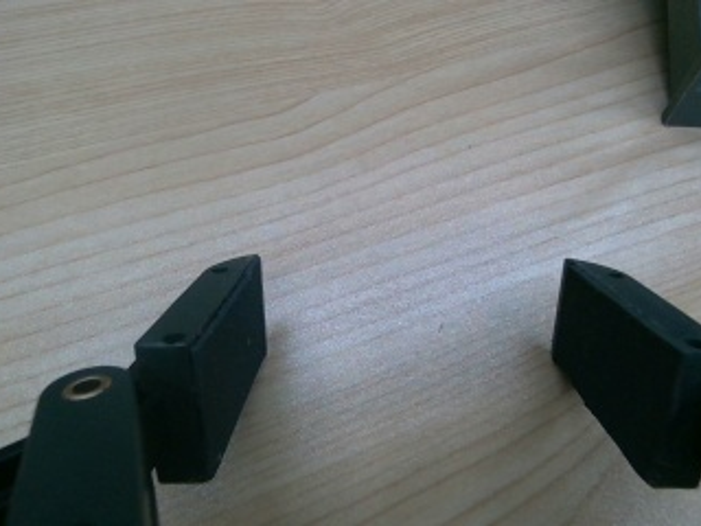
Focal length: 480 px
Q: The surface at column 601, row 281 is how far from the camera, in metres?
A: Roughly 0.081 m from the viewpoint.
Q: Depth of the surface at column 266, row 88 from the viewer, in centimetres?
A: Around 15.3 cm.
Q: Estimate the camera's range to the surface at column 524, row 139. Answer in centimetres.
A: 14.1 cm.
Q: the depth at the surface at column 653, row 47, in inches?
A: Roughly 6.3 in from the viewpoint.
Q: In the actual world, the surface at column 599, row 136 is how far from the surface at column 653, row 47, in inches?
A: Around 2.0 in.
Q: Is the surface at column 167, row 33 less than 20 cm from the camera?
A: Yes.
